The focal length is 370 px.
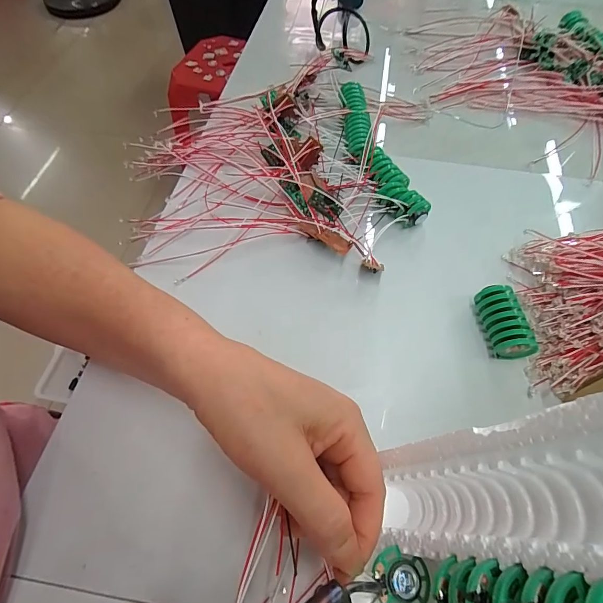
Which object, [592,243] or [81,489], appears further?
[592,243]

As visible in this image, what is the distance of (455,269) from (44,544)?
0.34 metres

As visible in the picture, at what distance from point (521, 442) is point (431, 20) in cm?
60.5

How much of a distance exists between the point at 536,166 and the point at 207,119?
357 millimetres

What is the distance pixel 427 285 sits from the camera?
0.31 meters

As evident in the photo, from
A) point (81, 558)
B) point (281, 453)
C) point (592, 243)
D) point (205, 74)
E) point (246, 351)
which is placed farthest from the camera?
point (205, 74)

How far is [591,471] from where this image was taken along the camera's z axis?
117 mm

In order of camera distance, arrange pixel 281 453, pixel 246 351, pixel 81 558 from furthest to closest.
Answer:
1. pixel 81 558
2. pixel 246 351
3. pixel 281 453

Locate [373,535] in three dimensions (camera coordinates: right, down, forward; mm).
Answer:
(35, 114, 178)

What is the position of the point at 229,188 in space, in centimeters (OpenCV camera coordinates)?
(-6.5, -10.2, 34.2)

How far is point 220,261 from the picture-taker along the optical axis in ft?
1.05

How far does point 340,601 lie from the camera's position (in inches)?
5.81

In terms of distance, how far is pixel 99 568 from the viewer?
213 millimetres

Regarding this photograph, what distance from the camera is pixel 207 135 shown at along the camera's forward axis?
420 mm

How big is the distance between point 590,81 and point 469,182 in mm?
206

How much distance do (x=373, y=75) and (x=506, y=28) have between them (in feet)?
0.66

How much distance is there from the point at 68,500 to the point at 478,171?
43.5cm

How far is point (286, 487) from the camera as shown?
16.1cm

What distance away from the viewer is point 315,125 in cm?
38.1

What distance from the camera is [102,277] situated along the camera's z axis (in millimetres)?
218

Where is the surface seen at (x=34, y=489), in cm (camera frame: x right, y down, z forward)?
(-16.4, 11.6, 23.1)

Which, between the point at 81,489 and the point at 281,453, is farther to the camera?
the point at 81,489

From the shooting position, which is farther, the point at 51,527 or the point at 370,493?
the point at 51,527
